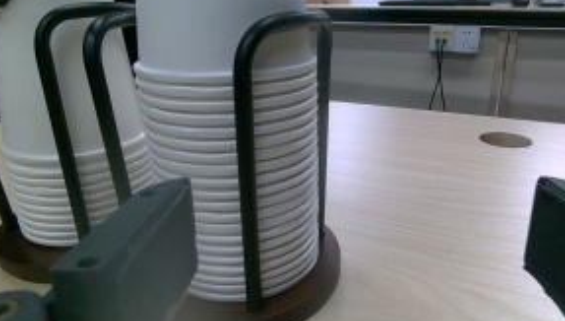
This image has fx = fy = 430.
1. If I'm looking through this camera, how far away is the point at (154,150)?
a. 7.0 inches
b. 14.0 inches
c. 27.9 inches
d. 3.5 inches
a
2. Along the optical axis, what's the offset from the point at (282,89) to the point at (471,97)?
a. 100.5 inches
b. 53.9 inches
b
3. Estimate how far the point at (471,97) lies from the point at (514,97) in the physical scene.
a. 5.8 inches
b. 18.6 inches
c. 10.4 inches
a
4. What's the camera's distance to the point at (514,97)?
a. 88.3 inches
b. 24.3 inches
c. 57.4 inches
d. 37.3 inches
c
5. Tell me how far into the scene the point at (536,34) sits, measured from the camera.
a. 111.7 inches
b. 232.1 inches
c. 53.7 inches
c
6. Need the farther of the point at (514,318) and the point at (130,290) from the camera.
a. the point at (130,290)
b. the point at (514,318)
b
